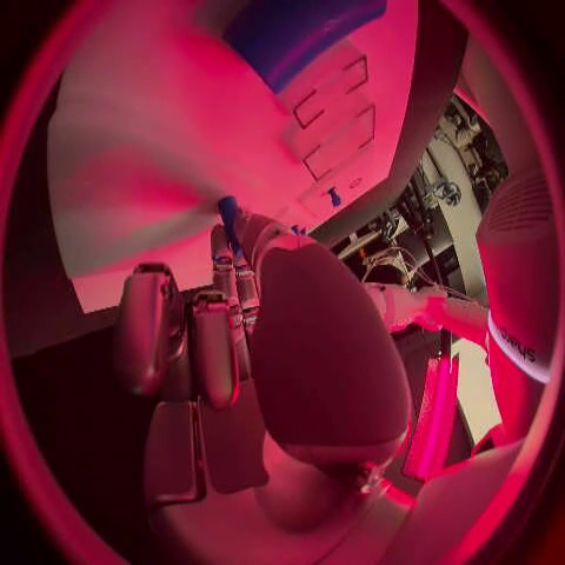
what depth is the spot at pixel (197, 173) at
(Unit: m)
Answer:
about 0.095 m
How far away from the viewer does the spot at pixel (214, 138) sit? (Unit: m)
Answer:
about 0.080 m
Which one is deeper in the image, the spot at pixel (314, 108) or the spot at pixel (340, 141)?
Answer:
the spot at pixel (340, 141)
Give me the range from the camera to the spot at pixel (254, 125). (Unit: m)
Answer:
about 0.085 m
